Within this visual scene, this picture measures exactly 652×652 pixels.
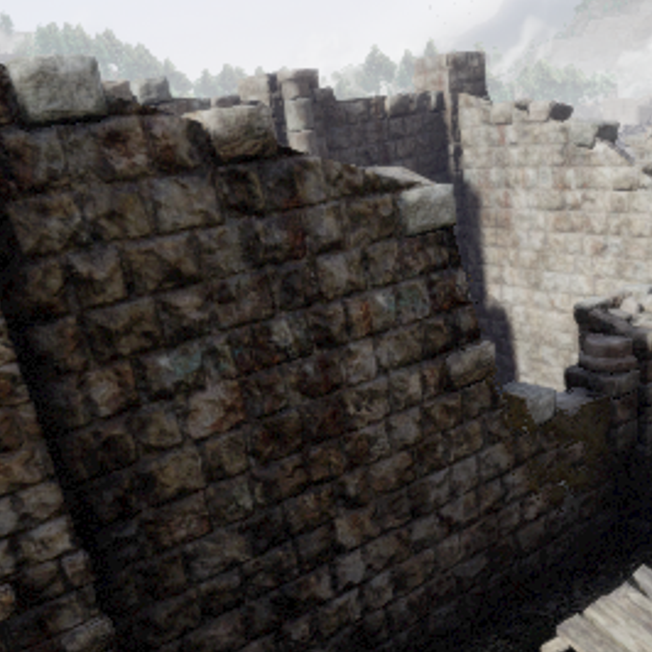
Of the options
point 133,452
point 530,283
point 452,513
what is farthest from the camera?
point 530,283

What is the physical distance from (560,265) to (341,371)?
11.7m

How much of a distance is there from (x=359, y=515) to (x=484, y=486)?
6.57 feet

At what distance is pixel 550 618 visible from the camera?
32.6 ft

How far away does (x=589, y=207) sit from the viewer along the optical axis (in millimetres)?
17556

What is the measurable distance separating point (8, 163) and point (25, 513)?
8.78 feet

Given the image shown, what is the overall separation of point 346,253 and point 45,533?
3908mm

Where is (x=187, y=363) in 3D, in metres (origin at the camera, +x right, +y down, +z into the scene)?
(-1.24, 0.39, 7.48)

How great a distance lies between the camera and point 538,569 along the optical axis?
10.7 m

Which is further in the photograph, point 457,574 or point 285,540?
point 457,574

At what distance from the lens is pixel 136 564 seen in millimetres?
7388

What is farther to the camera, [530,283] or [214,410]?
[530,283]

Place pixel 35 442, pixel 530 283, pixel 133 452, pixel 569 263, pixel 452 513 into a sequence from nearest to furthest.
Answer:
pixel 35 442 < pixel 133 452 < pixel 452 513 < pixel 569 263 < pixel 530 283

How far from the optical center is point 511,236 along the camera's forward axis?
19792mm

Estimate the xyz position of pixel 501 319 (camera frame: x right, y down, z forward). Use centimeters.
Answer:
(469, -11, 2071)

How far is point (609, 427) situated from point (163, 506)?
6733mm

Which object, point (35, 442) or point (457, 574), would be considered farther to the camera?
point (457, 574)

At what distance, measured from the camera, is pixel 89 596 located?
6756 millimetres

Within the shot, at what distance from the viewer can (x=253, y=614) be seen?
8.15 m

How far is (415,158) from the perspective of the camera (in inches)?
802

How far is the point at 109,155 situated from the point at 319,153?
12034 millimetres

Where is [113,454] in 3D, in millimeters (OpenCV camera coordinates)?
(-1856, 1183, 7184)

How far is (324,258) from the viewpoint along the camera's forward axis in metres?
8.18
